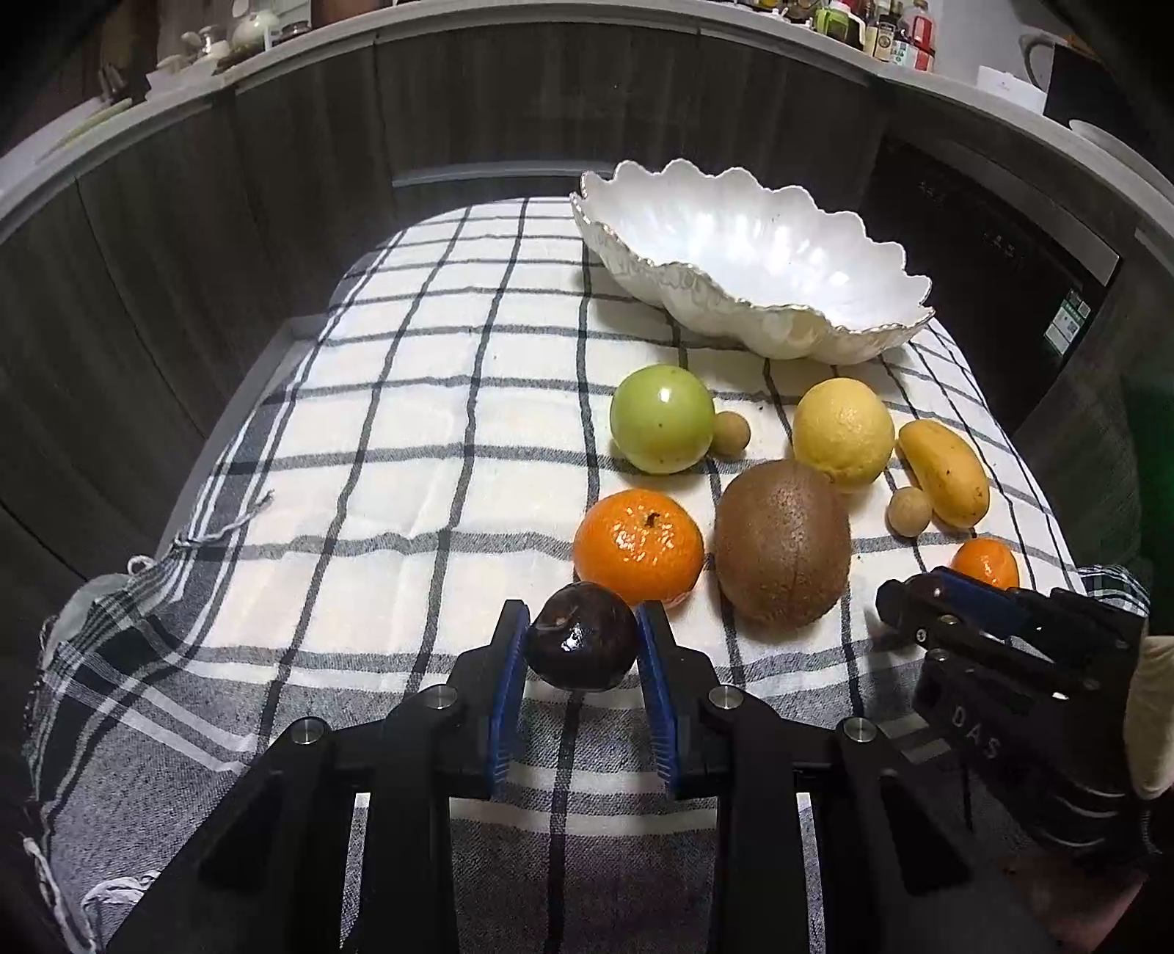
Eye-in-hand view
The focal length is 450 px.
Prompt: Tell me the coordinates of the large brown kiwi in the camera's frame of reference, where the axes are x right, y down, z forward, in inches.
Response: 2.7, 0.4, 5.8

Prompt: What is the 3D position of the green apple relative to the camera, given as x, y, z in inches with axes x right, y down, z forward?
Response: 1.3, -1.4, 7.2

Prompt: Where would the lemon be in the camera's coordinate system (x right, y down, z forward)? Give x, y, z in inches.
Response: 4.7, -1.1, 7.0

